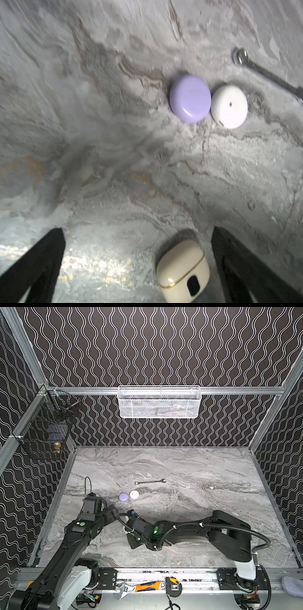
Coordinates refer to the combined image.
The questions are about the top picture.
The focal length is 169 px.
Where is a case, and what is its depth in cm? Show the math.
Pixel: (183, 267)
Opposite edges: (158, 283), (208, 263)
Size in pixels = √((208 - 158)² + (283 - 263)²) = 54 px
Actual size ≈ 5.5 cm
Depth = focal length · actual size / size in pixels = 169 · 5.5 / 54 = 17.2 cm
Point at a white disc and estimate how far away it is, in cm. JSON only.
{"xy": [229, 106], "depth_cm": 19.8}
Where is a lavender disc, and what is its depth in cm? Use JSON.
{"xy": [190, 98], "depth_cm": 18.1}
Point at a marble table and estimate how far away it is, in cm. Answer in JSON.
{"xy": [6, 110], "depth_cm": 13.6}
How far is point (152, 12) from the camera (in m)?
0.19
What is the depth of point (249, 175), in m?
0.23
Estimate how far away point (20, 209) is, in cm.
13.5
